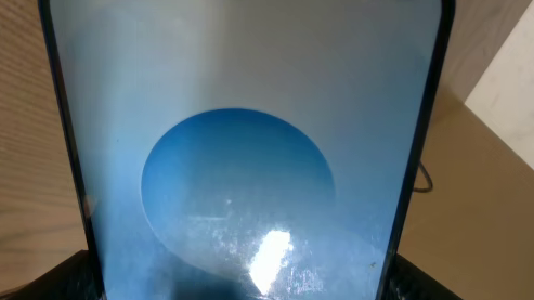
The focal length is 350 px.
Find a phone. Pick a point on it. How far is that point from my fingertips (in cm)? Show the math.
Where the fingertips would meet: at (239, 272), depth ≈ 9.5 cm
Phone: at (246, 65), depth ≈ 7.1 cm
Ahead = object depth − fingertip depth = 7.1 − 9.5 = -2.4 cm
Right of the fingertips ≈ 0.2 cm
Down from the fingertips ≈ -5.0 cm
Distance = √(ahead² + right² + down²) = √((-2.4)² + 0.2² + (-5.0)²) = 5.5 cm
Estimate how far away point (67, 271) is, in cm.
7.9
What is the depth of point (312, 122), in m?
0.074
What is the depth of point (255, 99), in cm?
7.3
